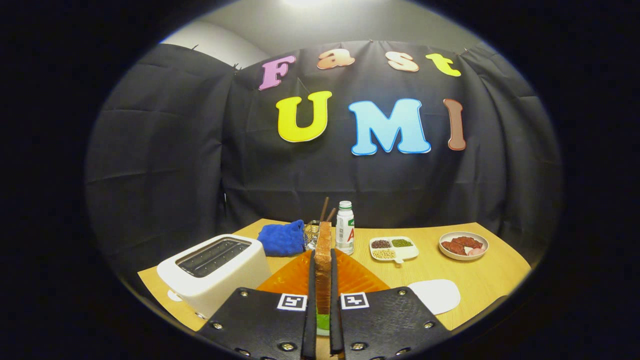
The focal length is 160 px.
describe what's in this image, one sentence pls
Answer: A fisheye view shows a black gripper holding what looks like a slice of bread over a table with a white toaster, a blue cloth, a bottle and dishes of food, in front of a black curtain with colourful letters.
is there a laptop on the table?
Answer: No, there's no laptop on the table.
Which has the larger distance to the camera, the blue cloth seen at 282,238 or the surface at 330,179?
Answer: The surface at 330,179.
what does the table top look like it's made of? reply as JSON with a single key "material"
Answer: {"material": "wood"}
